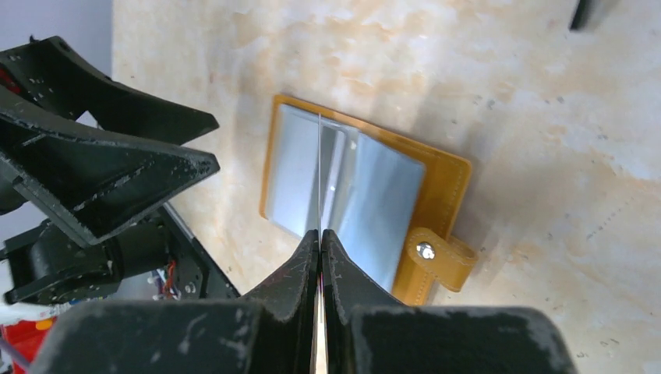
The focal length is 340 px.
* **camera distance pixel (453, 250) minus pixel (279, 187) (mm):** -98
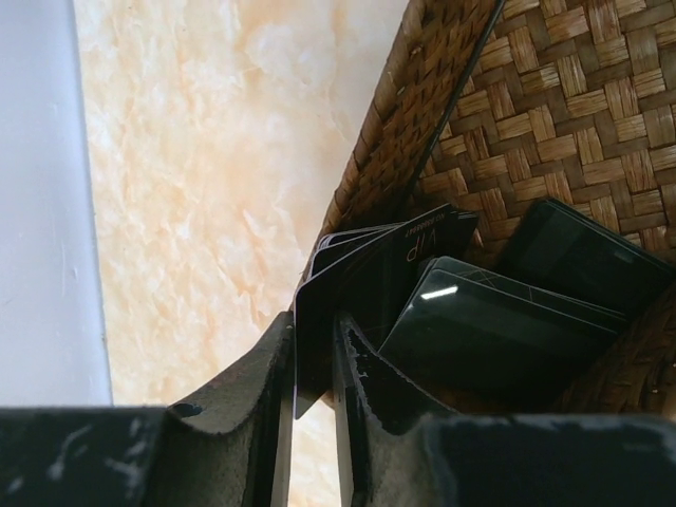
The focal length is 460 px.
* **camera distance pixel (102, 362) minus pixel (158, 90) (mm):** 173
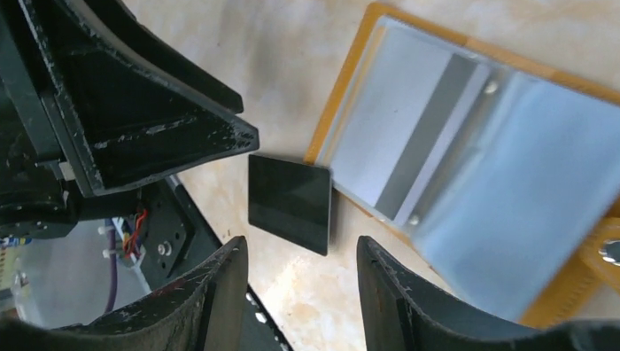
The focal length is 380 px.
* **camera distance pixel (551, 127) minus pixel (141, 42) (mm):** -76
